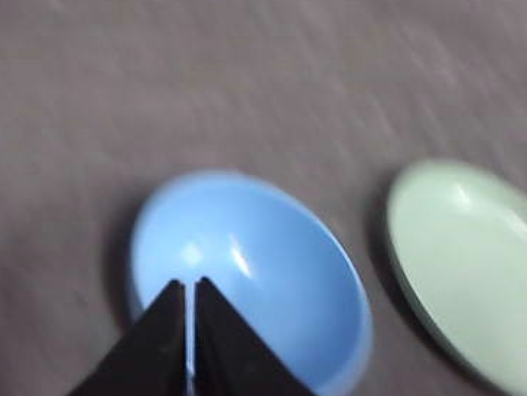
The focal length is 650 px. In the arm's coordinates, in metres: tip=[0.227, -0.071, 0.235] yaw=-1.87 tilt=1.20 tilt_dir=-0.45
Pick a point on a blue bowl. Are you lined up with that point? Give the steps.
Blue bowl: pixel (227, 227)
Going straight down, the gripper lands: below the picture
Offset right in the picture: about 0.092 m
Offset up in the picture: about 0.185 m
Picture right, in the arm's axes = (cos(yaw), sin(yaw)) = (cos(-1.87), sin(-1.87)) = (-0.295, -0.956)
Picture up, in the arm's axes = (-sin(yaw), cos(yaw)) = (0.956, -0.295)
Move = offset right * picture right + offset up * picture up = 0.092 * (-0.295, -0.956) + 0.185 * (0.956, -0.295) = (0.150, -0.143) m
Goal = tip + move = (0.227, -0.071) + (0.150, -0.143) = (0.377, -0.214) m
Length of the move = sqrt(0.150^2 + (-0.143)^2) = 0.207 m
Lined up (within 0.02 m)? 0.207 >= 0.02, so no
